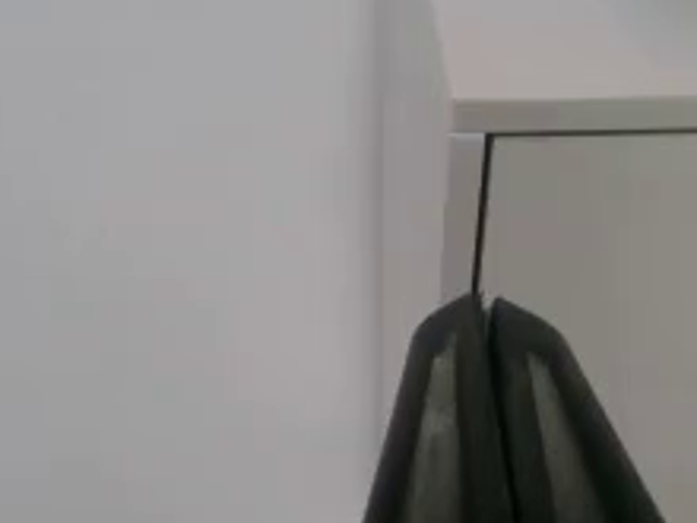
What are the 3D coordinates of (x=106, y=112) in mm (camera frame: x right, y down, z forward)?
(-122, -74, 540)

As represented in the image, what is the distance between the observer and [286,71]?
1.728 ft

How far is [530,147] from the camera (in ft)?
0.81

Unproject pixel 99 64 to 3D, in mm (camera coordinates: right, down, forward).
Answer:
(-121, -95, 526)

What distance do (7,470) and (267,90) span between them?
337 millimetres

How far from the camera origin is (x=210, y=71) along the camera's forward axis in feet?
1.73

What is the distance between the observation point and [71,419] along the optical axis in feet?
2.19

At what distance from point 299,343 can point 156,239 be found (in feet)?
0.36

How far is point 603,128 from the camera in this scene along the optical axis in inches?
9.69

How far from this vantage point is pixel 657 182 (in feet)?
0.84

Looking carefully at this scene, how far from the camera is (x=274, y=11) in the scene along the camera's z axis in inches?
20.05

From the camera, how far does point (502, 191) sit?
0.835 ft

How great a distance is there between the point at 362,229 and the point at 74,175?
0.15 metres

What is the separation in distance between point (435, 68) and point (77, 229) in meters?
0.36

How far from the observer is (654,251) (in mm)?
270

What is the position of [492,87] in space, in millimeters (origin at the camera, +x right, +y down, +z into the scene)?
(33, -40, 243)

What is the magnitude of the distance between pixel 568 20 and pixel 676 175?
0.160 feet
